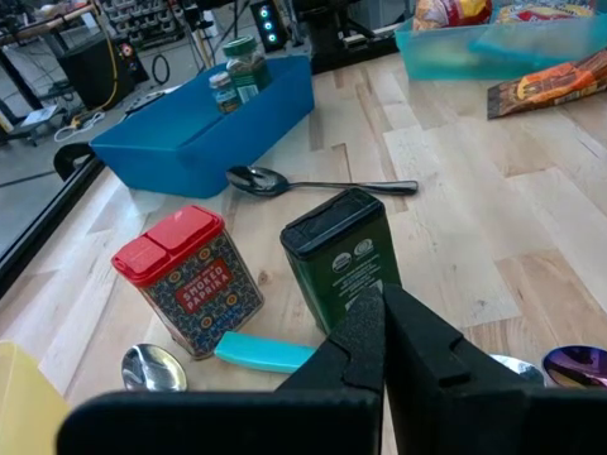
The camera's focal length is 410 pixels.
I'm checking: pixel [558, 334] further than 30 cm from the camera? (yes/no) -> no
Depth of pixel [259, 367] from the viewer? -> 25.5 cm
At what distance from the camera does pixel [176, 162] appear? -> 43.2 cm
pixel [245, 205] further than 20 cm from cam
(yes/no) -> yes
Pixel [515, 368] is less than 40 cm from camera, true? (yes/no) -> yes
